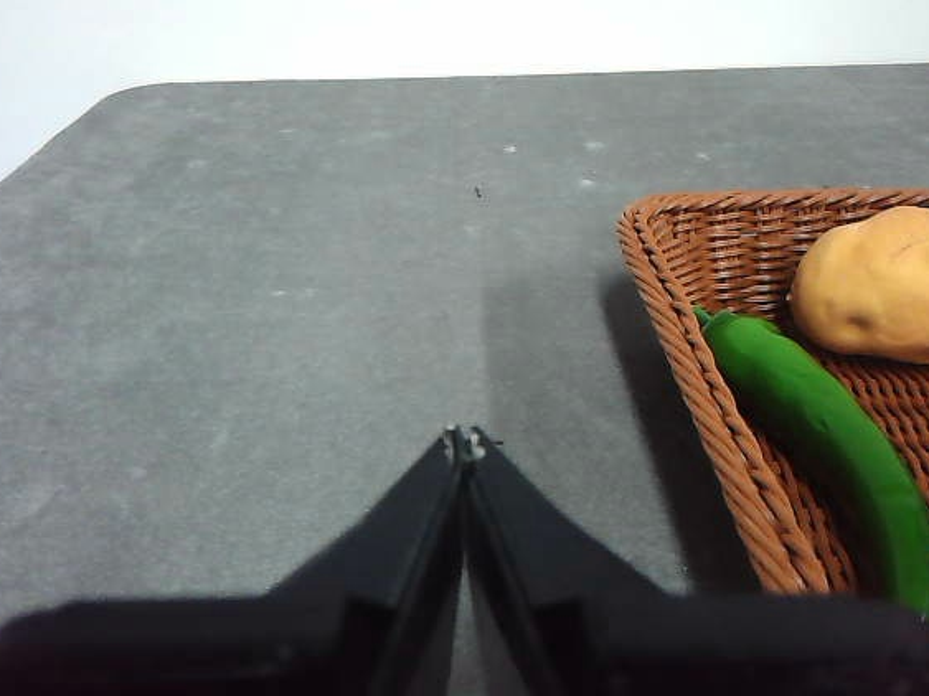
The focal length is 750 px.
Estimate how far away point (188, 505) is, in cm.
28.2
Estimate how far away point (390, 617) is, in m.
0.07
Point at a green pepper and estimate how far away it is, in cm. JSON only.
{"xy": [804, 408], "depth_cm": 26.3}
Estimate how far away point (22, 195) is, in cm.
52.4
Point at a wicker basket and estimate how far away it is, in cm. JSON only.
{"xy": [712, 249], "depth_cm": 36.2}
